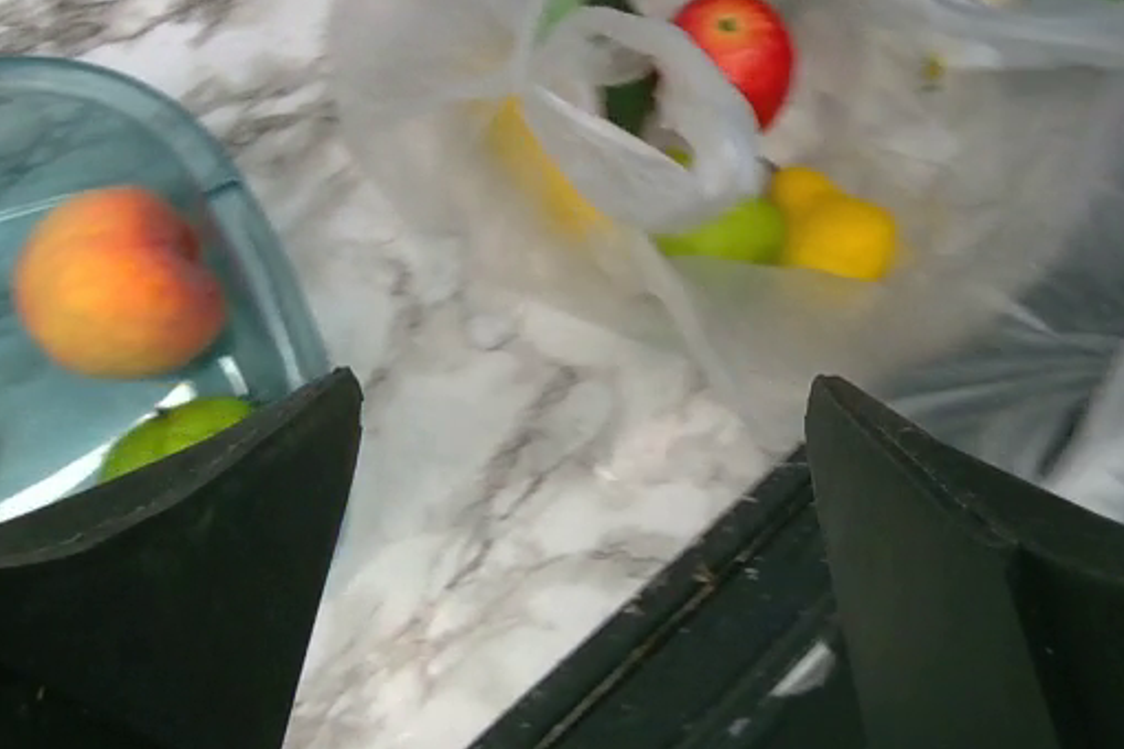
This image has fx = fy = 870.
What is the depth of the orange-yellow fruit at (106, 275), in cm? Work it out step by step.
True size ≈ 7.6 cm
Edge pixels: (70, 202), (156, 373)
Size in the image = √((156 - 70)² + (373 - 202)²) = 191 px
Depth = focal length × true size / size in the image = 870 × 7.6 / 191 = 34.6 cm
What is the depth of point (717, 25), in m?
0.43
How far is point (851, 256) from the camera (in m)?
0.44
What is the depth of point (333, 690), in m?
0.41
